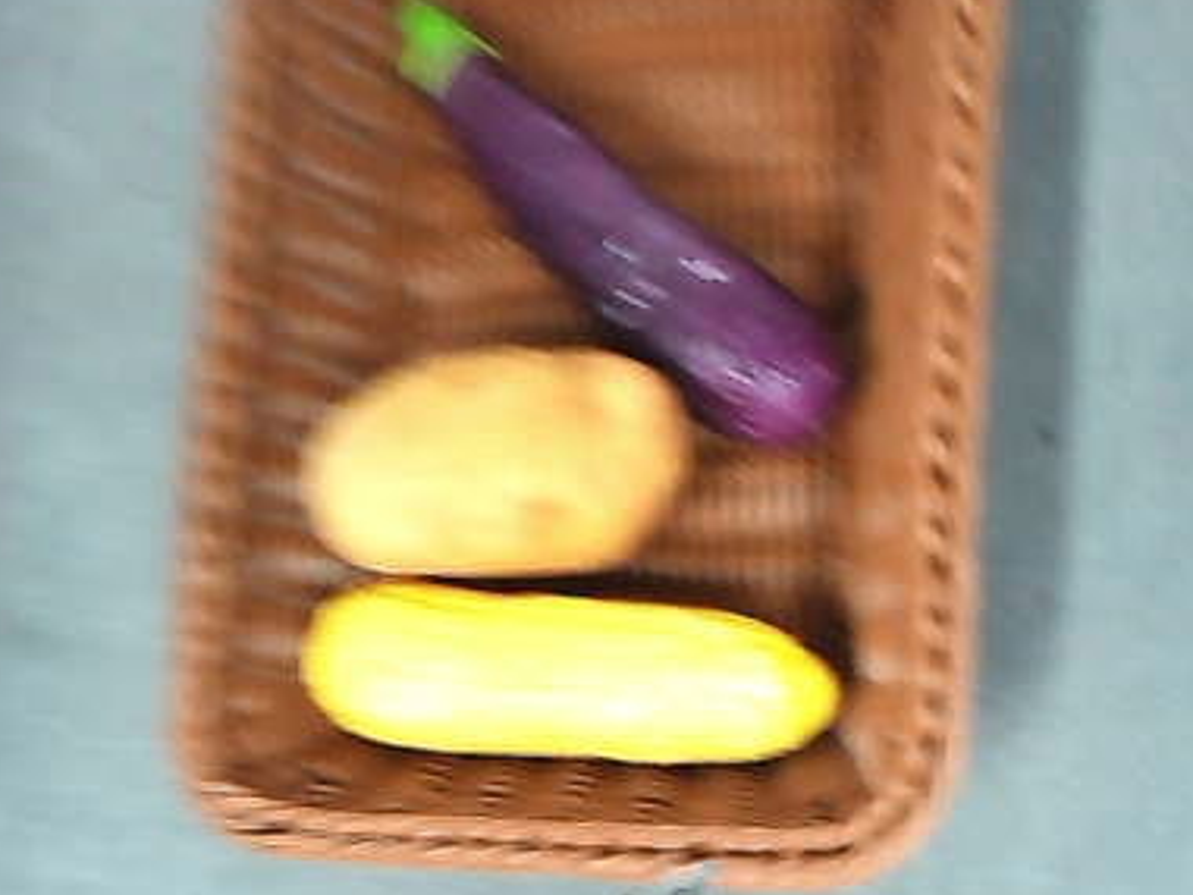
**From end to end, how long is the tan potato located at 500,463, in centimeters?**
9.4

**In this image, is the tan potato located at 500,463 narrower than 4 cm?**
No

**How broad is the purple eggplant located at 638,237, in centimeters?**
3.0

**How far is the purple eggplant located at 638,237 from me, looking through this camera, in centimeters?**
34.2

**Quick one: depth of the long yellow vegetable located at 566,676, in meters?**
0.338

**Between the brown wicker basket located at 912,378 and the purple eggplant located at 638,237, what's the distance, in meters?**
0.076

